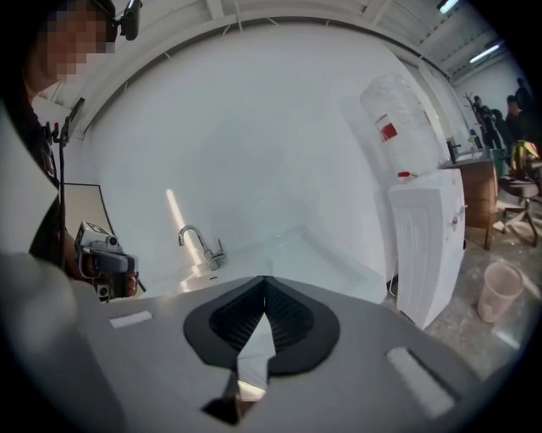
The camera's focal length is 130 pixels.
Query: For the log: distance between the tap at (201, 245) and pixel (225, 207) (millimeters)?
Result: About 237 mm.
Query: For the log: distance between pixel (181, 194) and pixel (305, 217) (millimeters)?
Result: About 724 mm.
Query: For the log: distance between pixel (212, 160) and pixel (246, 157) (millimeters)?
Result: About 199 mm.
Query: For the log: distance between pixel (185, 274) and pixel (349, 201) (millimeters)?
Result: About 1099 mm.
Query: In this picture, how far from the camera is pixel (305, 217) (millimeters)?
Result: About 681 mm.
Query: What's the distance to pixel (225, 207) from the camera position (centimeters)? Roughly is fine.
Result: About 68 cm.
